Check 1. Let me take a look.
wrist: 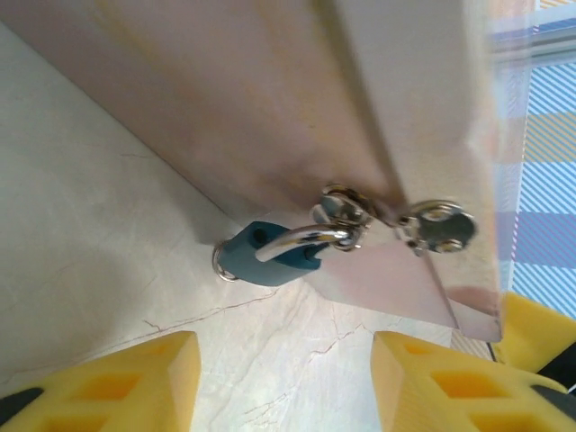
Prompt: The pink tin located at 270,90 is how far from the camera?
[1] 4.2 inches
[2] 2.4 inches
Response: 2

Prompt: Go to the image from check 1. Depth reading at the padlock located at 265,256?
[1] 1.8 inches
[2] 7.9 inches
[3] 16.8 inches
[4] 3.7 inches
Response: 4

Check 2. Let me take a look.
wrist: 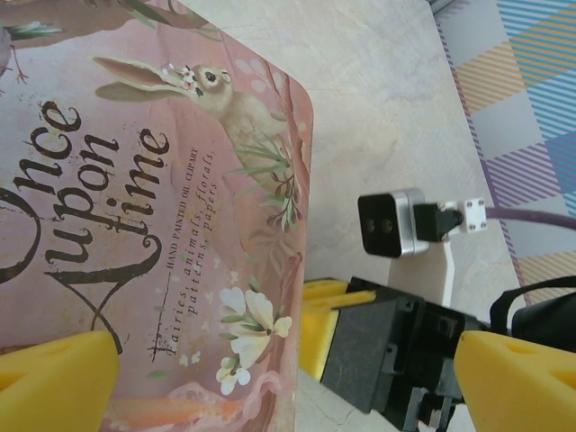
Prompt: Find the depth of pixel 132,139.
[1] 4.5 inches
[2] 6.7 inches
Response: 1

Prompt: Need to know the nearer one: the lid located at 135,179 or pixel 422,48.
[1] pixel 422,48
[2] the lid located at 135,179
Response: 2

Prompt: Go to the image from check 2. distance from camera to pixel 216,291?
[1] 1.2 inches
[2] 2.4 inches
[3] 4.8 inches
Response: 3

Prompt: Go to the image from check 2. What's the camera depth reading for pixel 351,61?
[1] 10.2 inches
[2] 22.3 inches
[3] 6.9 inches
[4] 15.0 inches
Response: 4

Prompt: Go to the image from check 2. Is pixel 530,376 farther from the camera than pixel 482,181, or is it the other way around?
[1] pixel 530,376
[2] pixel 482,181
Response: 2

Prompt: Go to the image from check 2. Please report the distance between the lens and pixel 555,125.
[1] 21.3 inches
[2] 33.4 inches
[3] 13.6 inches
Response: 1

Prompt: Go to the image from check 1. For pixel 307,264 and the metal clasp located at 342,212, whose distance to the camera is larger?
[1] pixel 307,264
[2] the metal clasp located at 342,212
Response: 1

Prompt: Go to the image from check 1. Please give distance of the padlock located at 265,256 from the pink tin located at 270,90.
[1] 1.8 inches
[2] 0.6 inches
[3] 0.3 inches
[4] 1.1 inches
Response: 1

